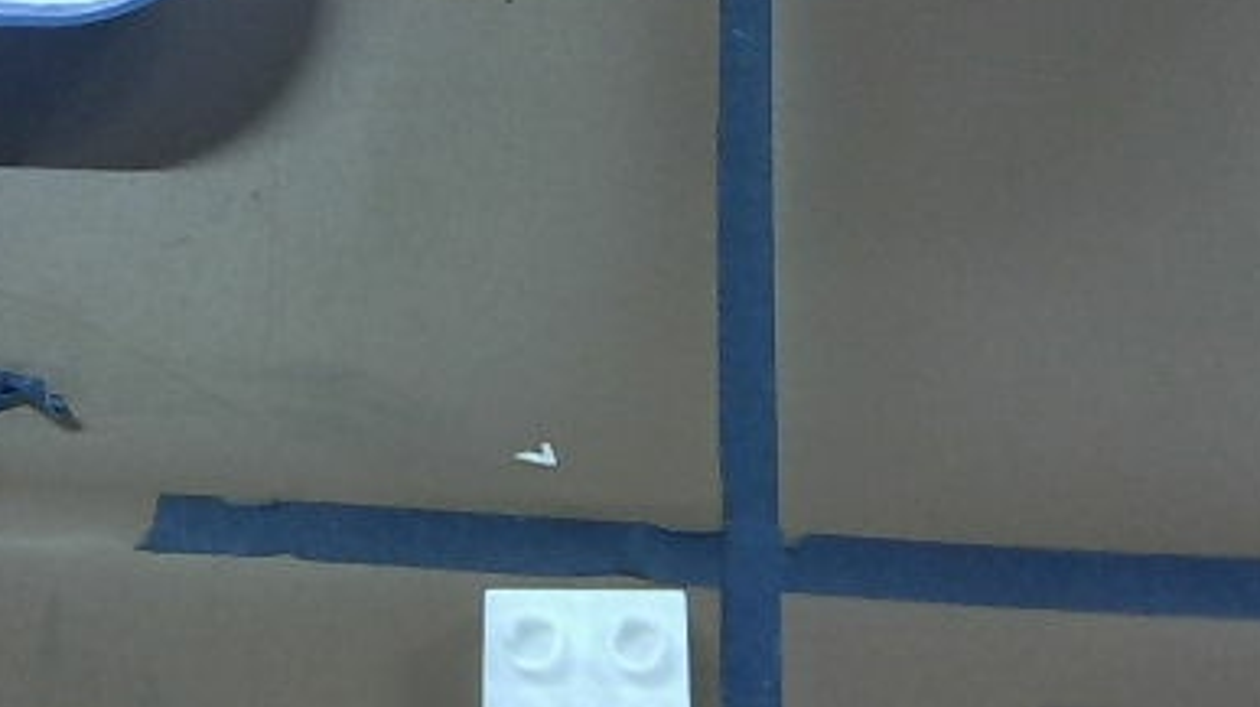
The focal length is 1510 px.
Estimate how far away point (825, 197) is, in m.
0.277
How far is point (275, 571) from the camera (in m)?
0.261
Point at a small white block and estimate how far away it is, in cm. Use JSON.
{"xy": [587, 669], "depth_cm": 23.1}
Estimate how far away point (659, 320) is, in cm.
27.1
